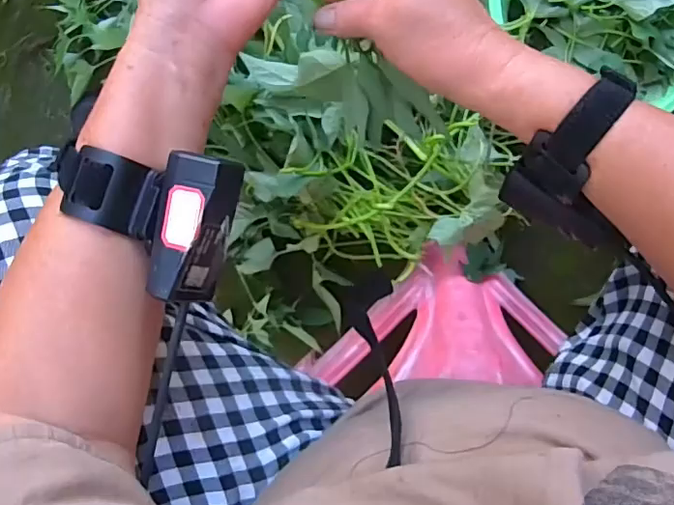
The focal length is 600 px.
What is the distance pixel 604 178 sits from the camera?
0.27 meters

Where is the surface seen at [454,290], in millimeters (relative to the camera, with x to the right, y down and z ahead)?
(122, 40, 614)

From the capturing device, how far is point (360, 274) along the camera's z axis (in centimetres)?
80.8

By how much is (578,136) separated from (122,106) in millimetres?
223

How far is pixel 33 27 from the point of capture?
782 mm

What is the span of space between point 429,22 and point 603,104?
0.312 ft

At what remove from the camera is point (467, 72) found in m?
0.28

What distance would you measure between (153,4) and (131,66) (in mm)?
35

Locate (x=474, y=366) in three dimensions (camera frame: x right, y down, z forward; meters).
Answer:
(0.119, 0.099, 0.501)

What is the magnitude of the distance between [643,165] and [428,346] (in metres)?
0.34

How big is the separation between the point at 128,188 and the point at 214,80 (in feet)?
0.23

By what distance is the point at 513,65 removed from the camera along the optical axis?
0.27 metres

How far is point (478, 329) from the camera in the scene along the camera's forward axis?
1.809ft

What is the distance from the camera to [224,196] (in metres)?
0.26

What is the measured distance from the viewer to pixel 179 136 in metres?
0.28

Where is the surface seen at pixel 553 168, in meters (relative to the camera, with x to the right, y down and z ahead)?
(0.109, -0.042, 0.286)

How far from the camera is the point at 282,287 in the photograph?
0.81 m

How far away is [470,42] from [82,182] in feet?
0.66
